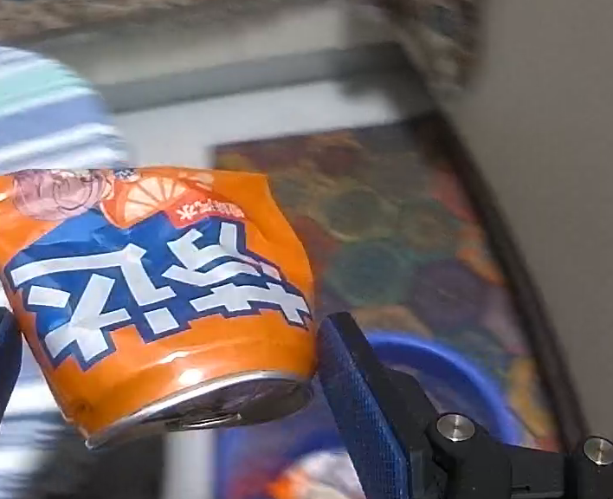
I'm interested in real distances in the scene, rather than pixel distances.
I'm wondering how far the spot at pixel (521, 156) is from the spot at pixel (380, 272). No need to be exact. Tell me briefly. Estimated: 281 mm.
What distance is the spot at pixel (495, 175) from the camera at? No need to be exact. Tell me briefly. I'd say 762 mm.
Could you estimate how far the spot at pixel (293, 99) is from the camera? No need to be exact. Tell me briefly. Somewhere near 1118 mm.
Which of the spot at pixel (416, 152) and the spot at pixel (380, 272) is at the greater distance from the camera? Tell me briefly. The spot at pixel (416, 152).
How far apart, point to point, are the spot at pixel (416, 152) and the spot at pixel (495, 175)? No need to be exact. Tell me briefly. Around 261 mm, point to point.
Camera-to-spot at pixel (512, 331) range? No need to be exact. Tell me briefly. Somewhere near 751 mm.
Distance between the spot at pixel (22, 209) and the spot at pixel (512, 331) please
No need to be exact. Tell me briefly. Around 757 mm, point to point.
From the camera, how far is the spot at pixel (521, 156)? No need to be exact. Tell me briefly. It's roughly 668 mm from the lens.
